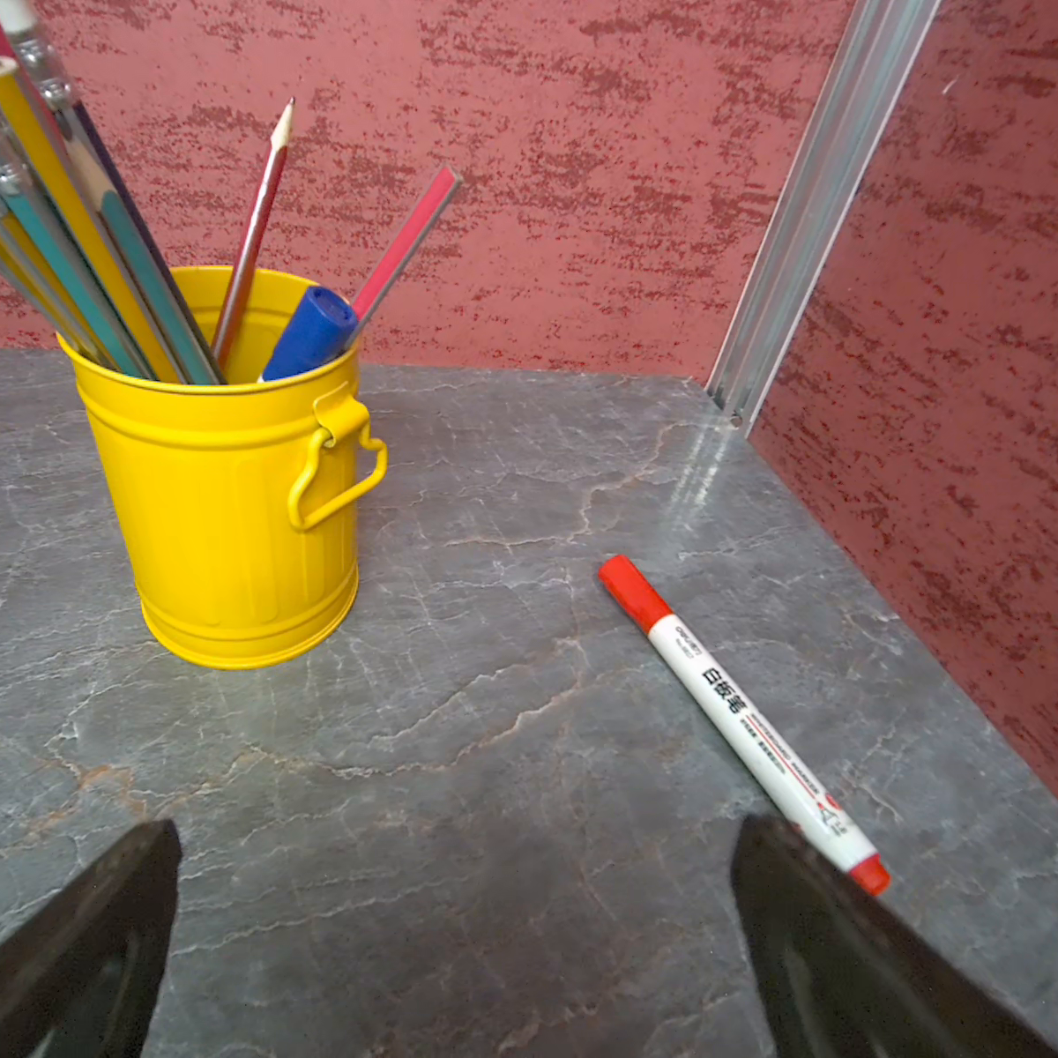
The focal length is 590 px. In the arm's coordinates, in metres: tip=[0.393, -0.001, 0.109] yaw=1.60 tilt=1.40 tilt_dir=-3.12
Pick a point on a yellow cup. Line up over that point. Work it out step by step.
Yellow cup: pixel (227, 465)
Spot straight below the gripper: (424, 1054)
Error right in the image ~ -0.068 m
Error up in the image ~ 0.105 m
Image right, in the arm's axes = (cos(yaw), sin(yaw)) = (cos(1.60), sin(1.60)) = (-0.029, 1.000)
Image up, in the arm's axes = (-sin(yaw), cos(yaw)) = (-1.000, -0.029)
Move = error right * image right + error up * image up = -0.068 * (-0.029, 1.000) + 0.105 * (-1.000, -0.029) = (-0.103, -0.071) m
New position = tip + move = (0.393, -0.001) + (-0.103, -0.071) = (0.290, -0.072) m
Distance to move = sqrt((-0.103)**2 + (-0.071)**2) = 0.125 m
Already lined up (within 0.02 m)? 0.125 >= 0.02, so no
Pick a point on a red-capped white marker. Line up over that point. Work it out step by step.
Red-capped white marker: pixel (779, 769)
Spot straight below the gripper: (424, 1054)
Error right in the image ~ 0.122 m
Error up in the image ~ 0.074 m
Image right, in the arm's axes = (cos(yaw), sin(yaw)) = (cos(1.60), sin(1.60)) = (-0.029, 1.000)
Image up, in the arm's axes = (-sin(yaw), cos(yaw)) = (-1.000, -0.029)
Move = error right * image right + error up * image up = 0.122 * (-0.029, 1.000) + 0.074 * (-1.000, -0.029) = (-0.078, 0.120) m
New position = tip + move = (0.393, -0.001) + (-0.078, 0.120) = (0.315, 0.119) m
Distance to move = sqrt((-0.078)**2 + 0.120**2) = 0.143 m
Already lined up (within 0.02 m)? 0.143 >= 0.02, so no
